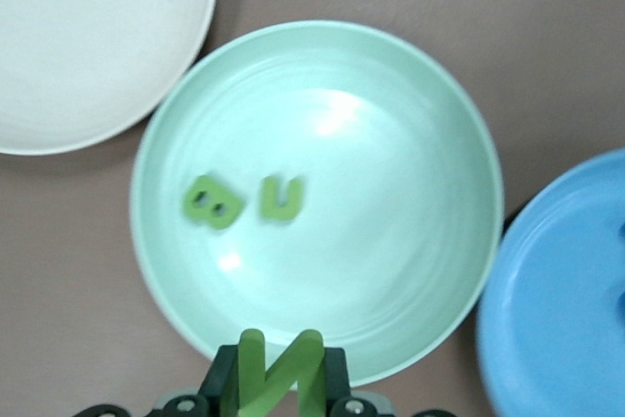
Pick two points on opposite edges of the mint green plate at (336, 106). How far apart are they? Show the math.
Real size ≈ 19.6 cm
Edges: (136, 163), (500, 232)
Size in the image = √((500 − 136)² + (232 − 163)²) = 370 px
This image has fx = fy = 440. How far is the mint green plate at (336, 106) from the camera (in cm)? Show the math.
Distance = focal length × real size / size in the image = 440 × 19.6 / 370 = 23.3 cm
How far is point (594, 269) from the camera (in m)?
0.252
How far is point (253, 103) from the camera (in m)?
0.255
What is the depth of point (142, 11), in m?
0.258
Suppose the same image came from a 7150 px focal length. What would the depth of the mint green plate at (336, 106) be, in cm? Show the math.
Distance = focal length × real size / size in the image = 7150 × 19.6 / 370 = 378.8 cm
